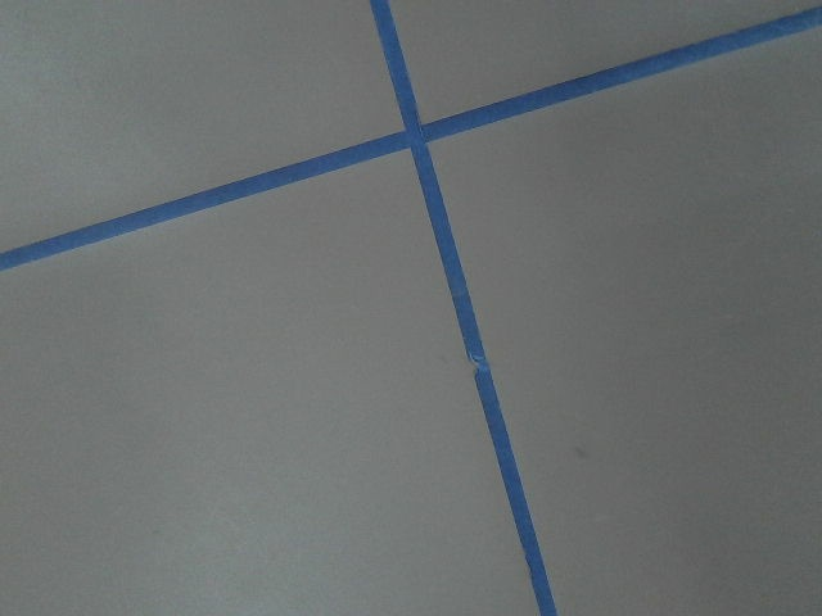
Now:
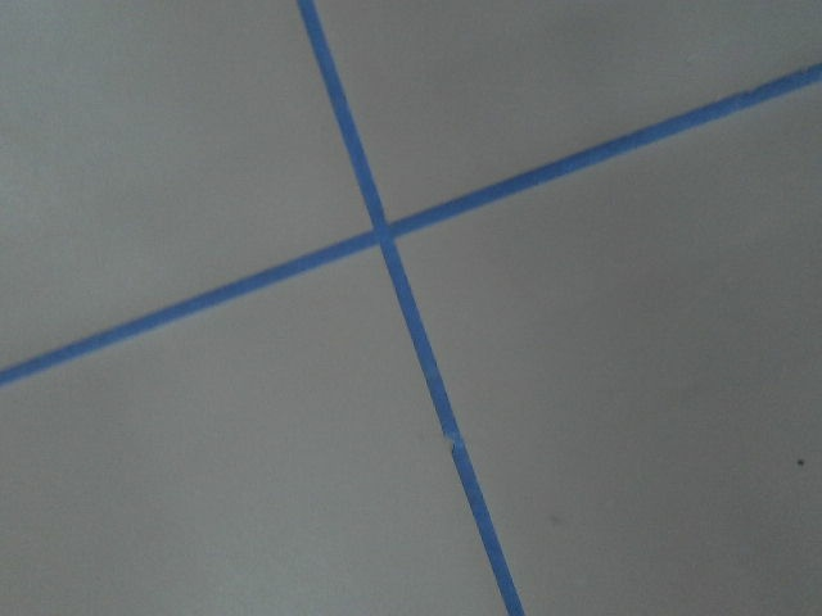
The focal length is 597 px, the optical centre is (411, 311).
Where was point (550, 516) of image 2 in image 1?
[574, 448]
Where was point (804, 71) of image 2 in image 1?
out of view
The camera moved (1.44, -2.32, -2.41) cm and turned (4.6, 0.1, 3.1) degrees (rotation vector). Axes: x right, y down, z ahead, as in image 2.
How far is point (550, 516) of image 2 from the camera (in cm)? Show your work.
Same point in image 1: (574, 448)
Lens distortion: small
With the camera's turn undone = (574, 448) rotated by (-4.6, -0.1, -3.1) degrees = (585, 490)
Parallax in x = 585 - 550 = 35 px
Pixels from centre = 585 - 411 = 174 px
Depth = (focal length × move right - pixels from centre × move ahead) / parallax = (597 × 1.44 - 174 × (-2.41)) / 35 = (859.68 - (-419.34)) / 35 = 1279.02 / 35 = 36.5 cm
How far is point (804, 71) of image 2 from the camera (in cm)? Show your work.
Same point in image 1: out of view, so can't triangulate
Depth by eye ≈ 33.9 cm
